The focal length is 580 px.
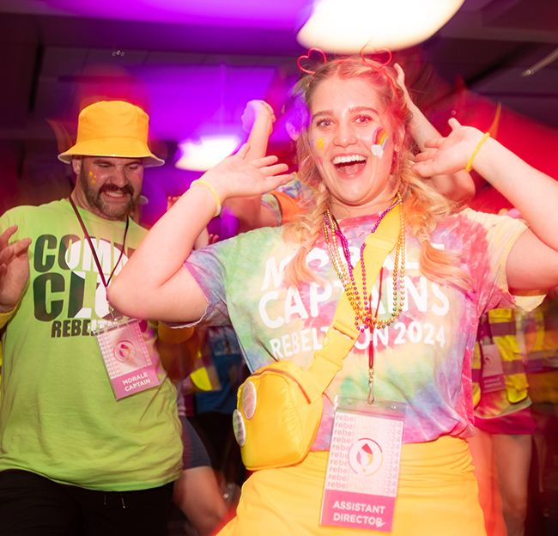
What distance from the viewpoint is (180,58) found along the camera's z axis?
553 cm

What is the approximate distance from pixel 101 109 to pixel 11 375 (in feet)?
3.88

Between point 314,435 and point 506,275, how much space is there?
0.58 meters

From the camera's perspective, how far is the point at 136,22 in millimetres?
4531

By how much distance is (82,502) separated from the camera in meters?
2.14

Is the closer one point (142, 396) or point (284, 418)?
point (284, 418)

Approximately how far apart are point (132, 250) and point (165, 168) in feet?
24.9

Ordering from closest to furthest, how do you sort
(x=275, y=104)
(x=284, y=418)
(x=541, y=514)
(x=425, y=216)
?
(x=284, y=418)
(x=425, y=216)
(x=275, y=104)
(x=541, y=514)

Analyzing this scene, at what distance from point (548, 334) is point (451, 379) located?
2363 mm

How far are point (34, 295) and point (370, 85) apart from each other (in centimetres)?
144

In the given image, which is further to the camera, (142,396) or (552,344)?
(552,344)

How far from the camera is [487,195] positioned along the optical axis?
3781mm

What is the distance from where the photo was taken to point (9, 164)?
718 centimetres

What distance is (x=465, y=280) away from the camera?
1379mm

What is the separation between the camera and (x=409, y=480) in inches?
50.2

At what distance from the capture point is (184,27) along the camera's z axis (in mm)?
4652

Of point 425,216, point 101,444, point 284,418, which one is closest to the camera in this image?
point 284,418

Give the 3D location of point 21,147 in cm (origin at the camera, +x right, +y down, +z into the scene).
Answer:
(-349, -163, 789)

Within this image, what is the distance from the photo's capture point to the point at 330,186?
5.28 feet

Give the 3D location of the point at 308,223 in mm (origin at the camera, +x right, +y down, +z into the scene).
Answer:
(81, -120, 1590)

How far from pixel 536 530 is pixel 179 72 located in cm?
499

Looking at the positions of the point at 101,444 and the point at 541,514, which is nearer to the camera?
the point at 101,444

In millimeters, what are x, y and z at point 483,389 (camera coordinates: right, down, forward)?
(1067, 633, 3041)
